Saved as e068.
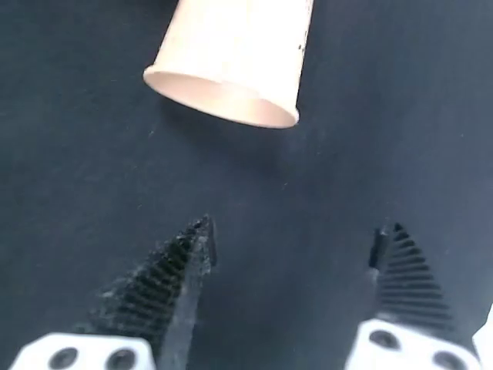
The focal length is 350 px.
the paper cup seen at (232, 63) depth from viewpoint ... 14.1cm
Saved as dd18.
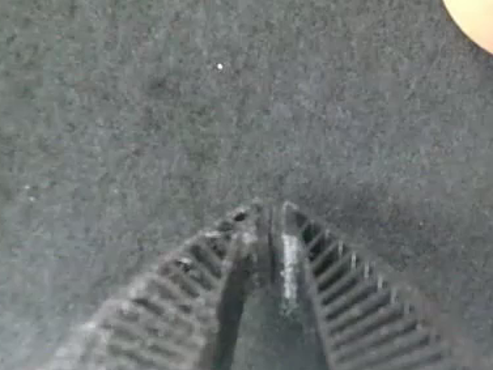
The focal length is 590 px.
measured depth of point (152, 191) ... 14.3cm
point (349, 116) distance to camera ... 15.2cm
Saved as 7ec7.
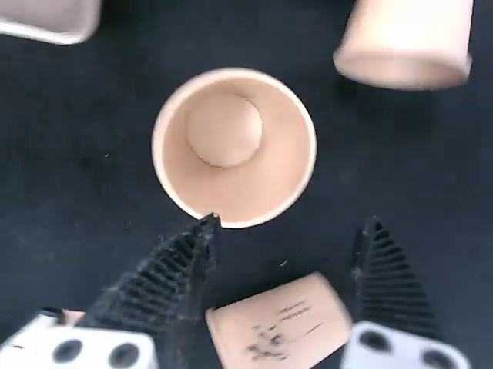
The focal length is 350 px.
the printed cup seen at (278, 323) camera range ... 23.8cm
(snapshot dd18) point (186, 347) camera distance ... 9.5cm
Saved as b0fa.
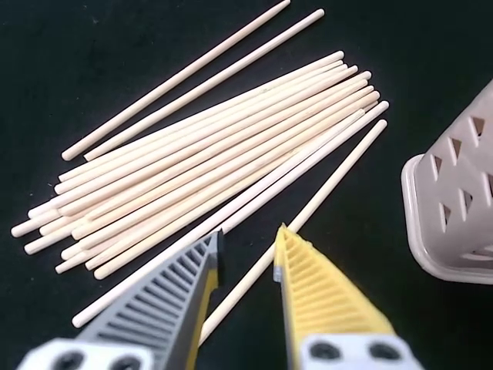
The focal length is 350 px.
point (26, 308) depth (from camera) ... 16.8cm
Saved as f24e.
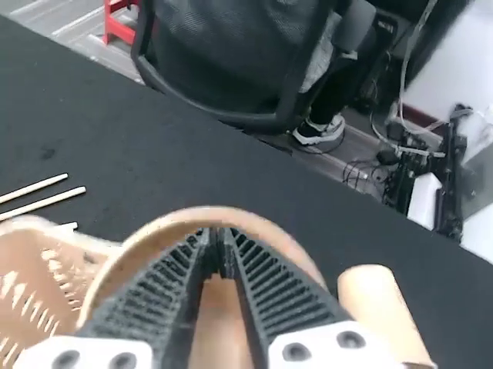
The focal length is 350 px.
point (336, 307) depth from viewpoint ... 9.0cm
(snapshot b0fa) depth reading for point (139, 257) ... 17.9cm
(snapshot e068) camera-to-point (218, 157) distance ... 22.0cm
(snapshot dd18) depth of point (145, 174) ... 14.3cm
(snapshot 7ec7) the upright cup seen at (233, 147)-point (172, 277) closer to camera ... point (172, 277)
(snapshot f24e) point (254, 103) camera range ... 87.6cm
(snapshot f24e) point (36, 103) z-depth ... 43.1cm
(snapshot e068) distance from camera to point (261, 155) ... 22.9cm
